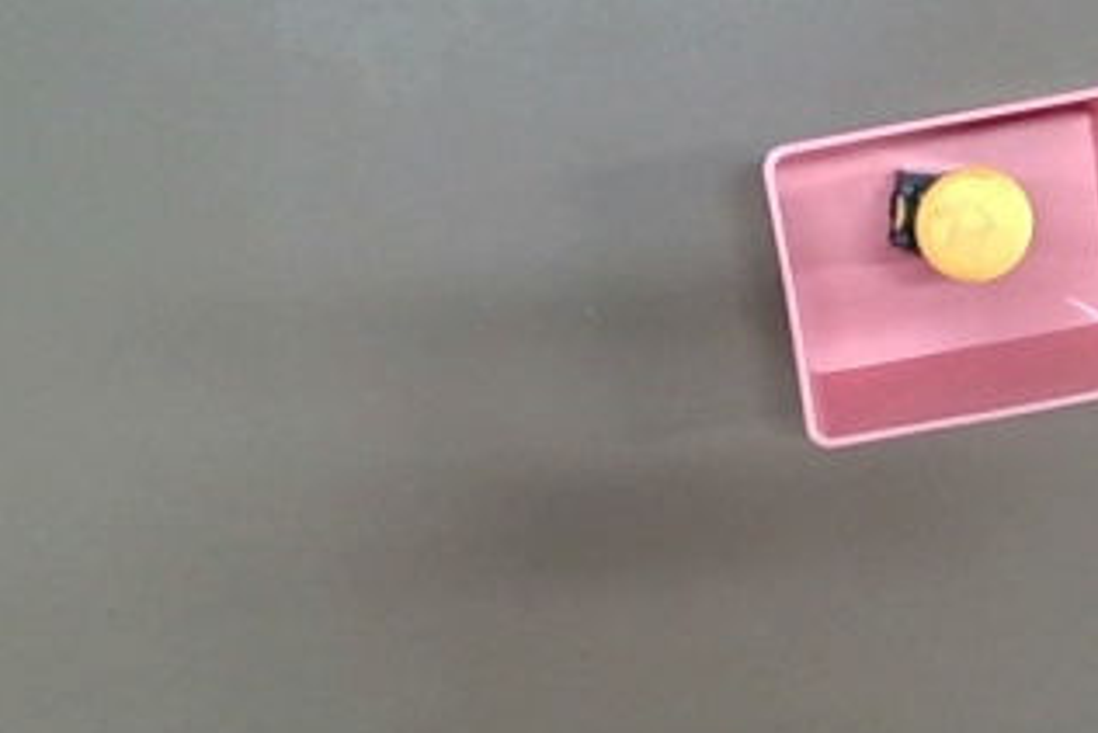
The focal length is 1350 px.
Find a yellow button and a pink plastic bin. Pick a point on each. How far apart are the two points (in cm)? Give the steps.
Yellow button: at (971, 224), depth ~ 45.1 cm
Pink plastic bin: at (908, 352), depth ~ 54.0 cm
Difference across the image ~ 4.6 cm
Depth difference = 54.0 - 45.1 = 8.9 cm
Straight-line distance = sqrt(difference across the image**2 + depth difference**2) = sqrt(4.6**2 + 8.9**2) = 10.0 cm
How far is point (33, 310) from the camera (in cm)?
53.5
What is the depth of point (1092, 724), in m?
0.573
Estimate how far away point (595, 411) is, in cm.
54.6
